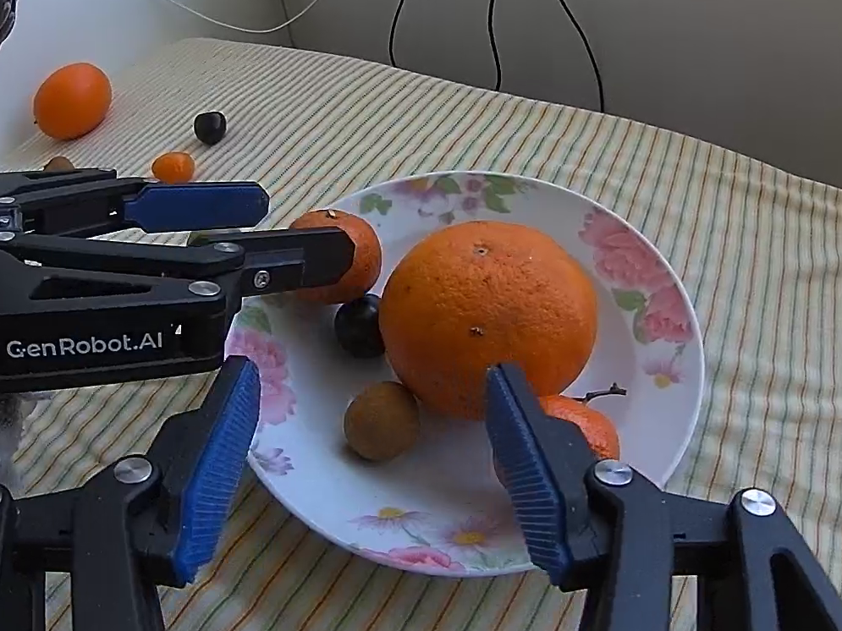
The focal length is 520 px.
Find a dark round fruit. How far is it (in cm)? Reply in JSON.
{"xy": [360, 326], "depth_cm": 20.0}
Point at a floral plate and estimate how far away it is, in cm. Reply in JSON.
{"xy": [330, 465], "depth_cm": 16.0}
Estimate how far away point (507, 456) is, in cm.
9.4
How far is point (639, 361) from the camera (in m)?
0.171
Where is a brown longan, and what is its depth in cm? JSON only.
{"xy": [382, 419], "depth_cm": 16.3}
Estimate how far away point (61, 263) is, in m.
0.108
